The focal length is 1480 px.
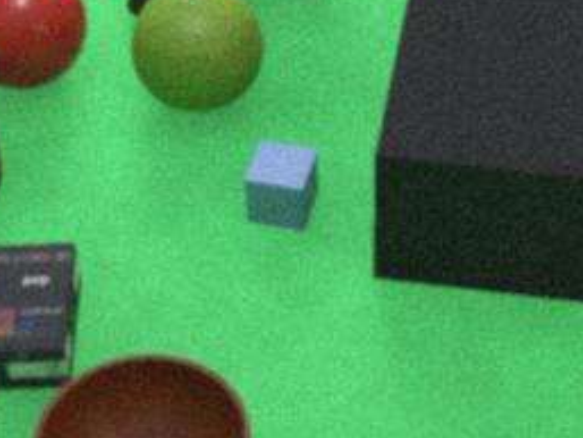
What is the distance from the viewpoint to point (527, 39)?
0.750m

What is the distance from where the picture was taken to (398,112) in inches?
28.13

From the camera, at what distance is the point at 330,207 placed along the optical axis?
0.792 m

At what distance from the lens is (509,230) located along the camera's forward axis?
0.712 m

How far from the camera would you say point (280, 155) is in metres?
0.777

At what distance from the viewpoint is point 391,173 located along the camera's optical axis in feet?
2.296

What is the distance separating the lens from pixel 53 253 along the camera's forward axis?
734 millimetres

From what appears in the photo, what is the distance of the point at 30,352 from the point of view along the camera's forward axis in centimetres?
69.3

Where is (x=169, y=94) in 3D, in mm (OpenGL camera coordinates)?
(-68, 69, -816)

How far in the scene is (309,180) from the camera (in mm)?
772
